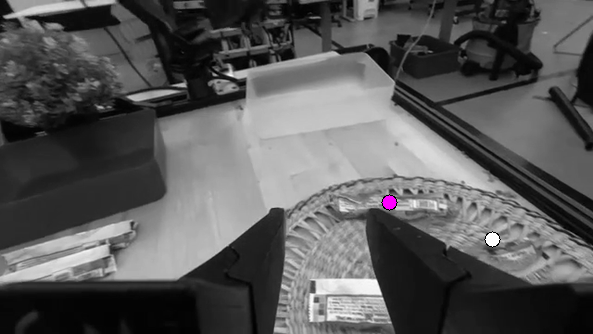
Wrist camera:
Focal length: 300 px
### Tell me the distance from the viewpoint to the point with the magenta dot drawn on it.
Estimated at 33.2 cm.

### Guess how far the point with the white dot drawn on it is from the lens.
Close to 30.1 cm.

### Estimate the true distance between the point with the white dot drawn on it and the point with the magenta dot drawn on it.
10.6 cm or so.

